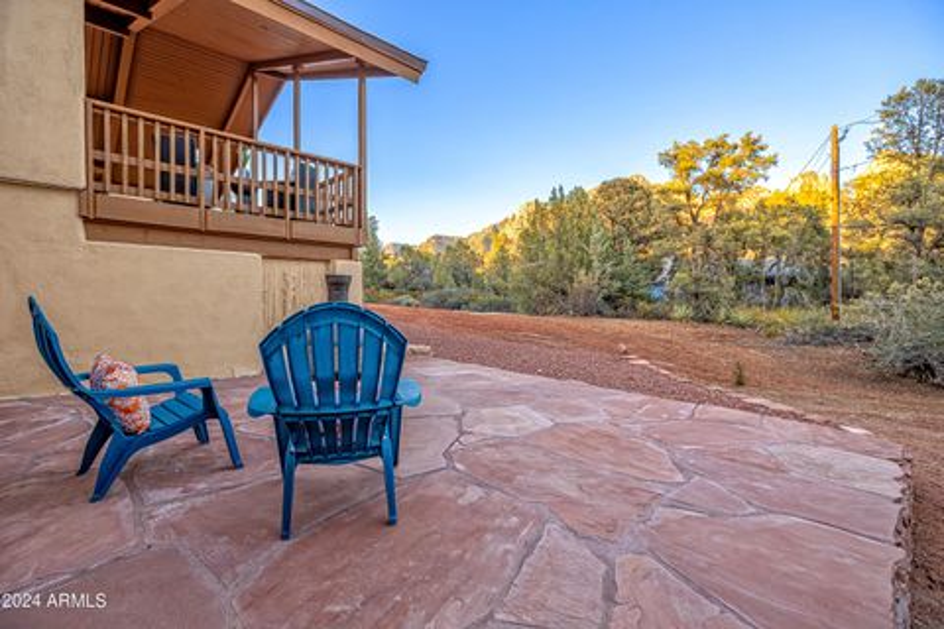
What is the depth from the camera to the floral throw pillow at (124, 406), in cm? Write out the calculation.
Opposite edges: (95, 357), (149, 426)
Physical span across the line of sight ≈ 40.2 cm
Span in pixels = √((149 − 95)² + (426 − 357)²) = 88 px
Focal length ≈ 440 px
Distance from the camera = focal length × physical span / span in pixels = 440 × 40.2 / 88 = 201.0 cm
